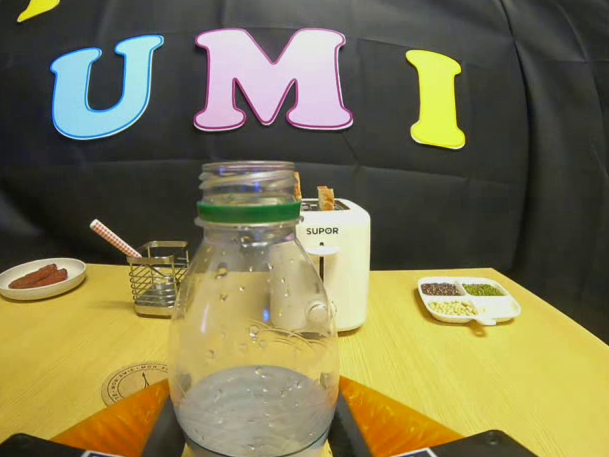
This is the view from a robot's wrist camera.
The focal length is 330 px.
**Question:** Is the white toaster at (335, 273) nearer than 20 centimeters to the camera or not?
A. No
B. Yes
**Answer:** A

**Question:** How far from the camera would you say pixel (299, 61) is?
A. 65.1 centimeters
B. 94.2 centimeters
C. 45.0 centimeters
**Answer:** A

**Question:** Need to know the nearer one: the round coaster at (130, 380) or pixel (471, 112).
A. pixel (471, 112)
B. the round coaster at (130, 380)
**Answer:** B

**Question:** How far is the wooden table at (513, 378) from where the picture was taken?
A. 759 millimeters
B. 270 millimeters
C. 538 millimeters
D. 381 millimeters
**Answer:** B

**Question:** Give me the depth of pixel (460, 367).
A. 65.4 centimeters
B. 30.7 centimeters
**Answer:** B

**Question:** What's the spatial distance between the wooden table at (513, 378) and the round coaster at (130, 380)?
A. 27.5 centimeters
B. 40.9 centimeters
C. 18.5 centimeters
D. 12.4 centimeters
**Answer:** B

